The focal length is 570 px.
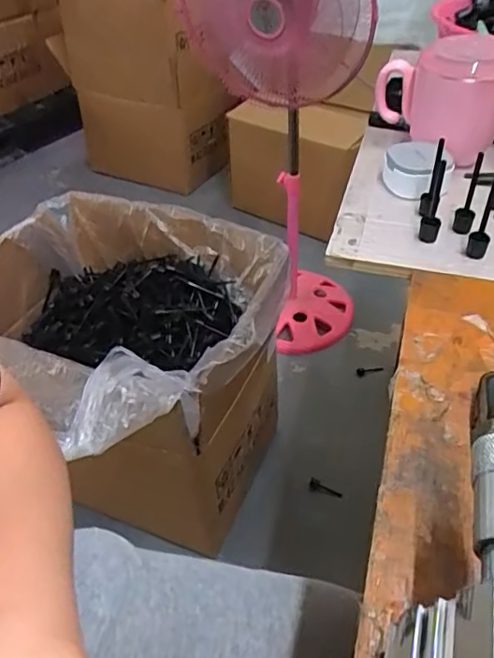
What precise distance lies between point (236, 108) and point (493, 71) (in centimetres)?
122.8

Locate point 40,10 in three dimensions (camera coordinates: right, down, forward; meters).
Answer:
(-0.725, -1.121, 2.012)

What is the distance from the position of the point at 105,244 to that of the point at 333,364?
1.869 feet

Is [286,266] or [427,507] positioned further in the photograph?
[286,266]

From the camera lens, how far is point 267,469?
1120 millimetres

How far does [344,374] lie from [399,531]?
1035 mm

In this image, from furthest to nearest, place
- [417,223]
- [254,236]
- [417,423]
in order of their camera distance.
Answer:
1. [254,236]
2. [417,223]
3. [417,423]

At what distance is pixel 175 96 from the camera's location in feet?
5.579

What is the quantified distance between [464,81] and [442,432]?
0.297 meters

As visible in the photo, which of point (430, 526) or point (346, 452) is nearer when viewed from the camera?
point (430, 526)

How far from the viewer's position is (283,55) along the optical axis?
0.913 metres

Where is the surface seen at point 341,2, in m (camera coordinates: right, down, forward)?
(0.163, -0.561, 0.957)

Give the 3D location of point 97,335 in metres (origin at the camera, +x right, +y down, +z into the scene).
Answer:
(-0.235, 0.010, 0.911)

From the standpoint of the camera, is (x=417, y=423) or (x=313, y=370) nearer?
(x=417, y=423)

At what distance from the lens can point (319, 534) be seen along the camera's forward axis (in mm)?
1040

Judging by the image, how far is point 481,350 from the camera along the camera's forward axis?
0.336 m

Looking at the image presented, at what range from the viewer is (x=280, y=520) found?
1.065 m

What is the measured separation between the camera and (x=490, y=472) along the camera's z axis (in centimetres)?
19.8

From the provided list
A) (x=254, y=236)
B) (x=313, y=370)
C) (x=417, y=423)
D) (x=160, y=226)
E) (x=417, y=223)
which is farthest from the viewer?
(x=313, y=370)

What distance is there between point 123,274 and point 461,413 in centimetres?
74.3

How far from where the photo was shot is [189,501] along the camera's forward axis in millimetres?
821

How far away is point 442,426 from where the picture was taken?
300mm

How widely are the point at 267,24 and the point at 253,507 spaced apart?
85.4cm
